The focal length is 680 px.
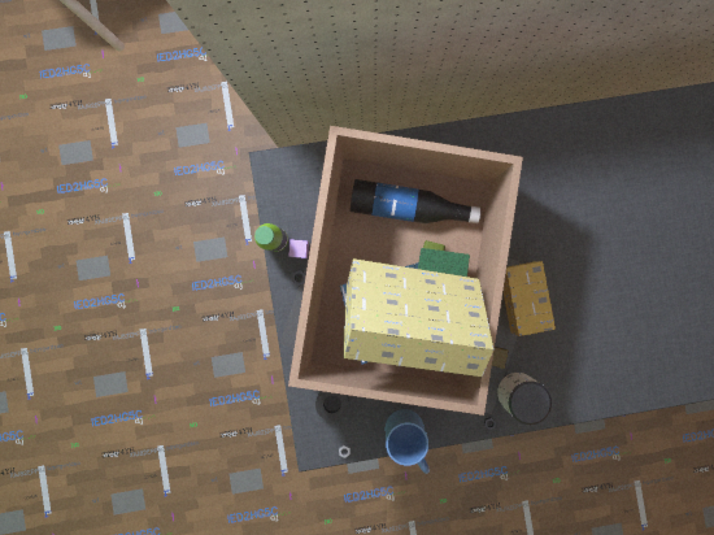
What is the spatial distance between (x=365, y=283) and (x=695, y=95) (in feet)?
2.46

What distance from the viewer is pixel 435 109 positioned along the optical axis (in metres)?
1.68

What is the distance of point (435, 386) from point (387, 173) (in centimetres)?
39.6

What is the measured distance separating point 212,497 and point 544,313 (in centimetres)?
125.7

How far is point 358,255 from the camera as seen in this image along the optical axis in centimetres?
125.7

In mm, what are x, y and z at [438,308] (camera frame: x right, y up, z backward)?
(123, -61, -1026)

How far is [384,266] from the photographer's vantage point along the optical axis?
1.08 meters

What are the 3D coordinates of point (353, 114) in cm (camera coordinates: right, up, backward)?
(-0.7, 36.2, -161.3)

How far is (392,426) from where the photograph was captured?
1.16 metres

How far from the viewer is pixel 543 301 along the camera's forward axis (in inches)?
46.38

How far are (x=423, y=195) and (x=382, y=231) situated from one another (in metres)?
0.11

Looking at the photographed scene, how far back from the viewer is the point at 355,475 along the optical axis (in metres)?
2.00

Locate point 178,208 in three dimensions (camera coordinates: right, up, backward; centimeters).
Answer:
(-51.6, 17.3, -202.1)

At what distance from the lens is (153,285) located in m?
2.02

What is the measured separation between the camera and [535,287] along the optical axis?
1179mm

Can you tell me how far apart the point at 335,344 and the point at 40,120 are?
1300 millimetres

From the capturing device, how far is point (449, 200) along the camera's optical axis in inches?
49.35

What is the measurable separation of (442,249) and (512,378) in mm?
261
